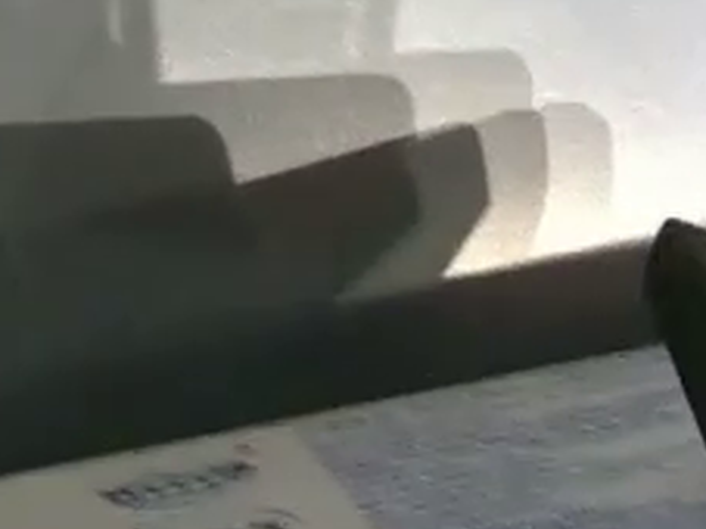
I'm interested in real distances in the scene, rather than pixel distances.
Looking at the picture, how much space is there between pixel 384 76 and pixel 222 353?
0.178ft

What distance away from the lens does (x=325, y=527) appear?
0.464 feet

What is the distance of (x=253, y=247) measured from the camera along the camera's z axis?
0.573 ft

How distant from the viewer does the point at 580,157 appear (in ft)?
0.62

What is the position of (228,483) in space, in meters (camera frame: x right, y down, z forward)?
(-0.019, 0.034, 0.155)

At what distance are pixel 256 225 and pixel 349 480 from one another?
0.05m

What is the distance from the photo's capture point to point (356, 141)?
17.7cm

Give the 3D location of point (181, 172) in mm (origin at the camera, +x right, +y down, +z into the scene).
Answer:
(-29, -15, 168)

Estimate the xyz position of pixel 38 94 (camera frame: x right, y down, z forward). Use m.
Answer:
(-0.050, -0.027, 0.159)

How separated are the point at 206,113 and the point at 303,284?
1.34 inches

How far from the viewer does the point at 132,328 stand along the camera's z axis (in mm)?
170

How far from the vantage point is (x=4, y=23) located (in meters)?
0.15

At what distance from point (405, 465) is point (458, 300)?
3.9 cm

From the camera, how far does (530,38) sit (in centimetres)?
18.0

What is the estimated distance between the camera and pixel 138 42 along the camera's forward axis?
0.16m

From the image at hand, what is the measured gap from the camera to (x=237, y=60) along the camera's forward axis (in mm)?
167

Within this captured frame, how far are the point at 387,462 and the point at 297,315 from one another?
3.3 cm
